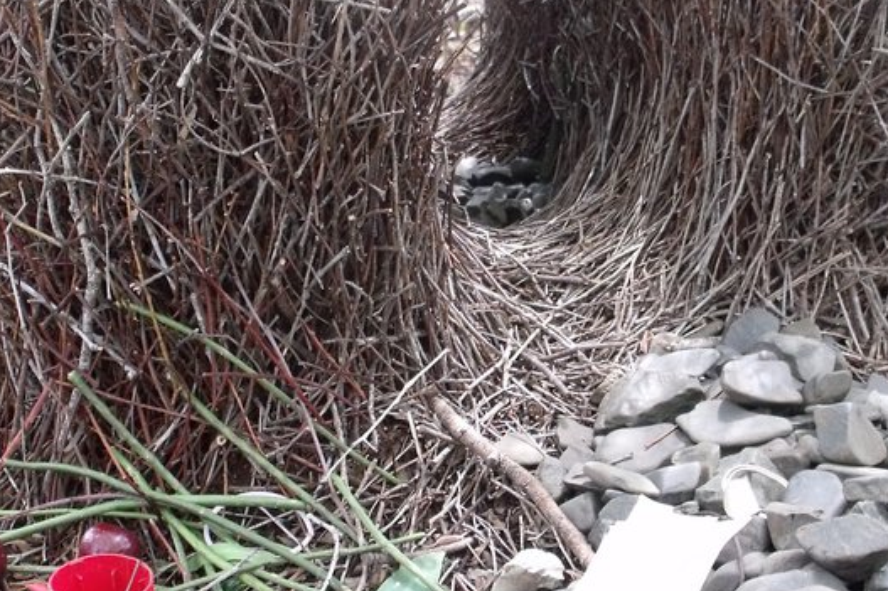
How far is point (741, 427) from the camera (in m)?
0.75
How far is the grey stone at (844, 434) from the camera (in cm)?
70.6
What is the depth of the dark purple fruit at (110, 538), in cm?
63.4
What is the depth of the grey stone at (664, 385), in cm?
78.2
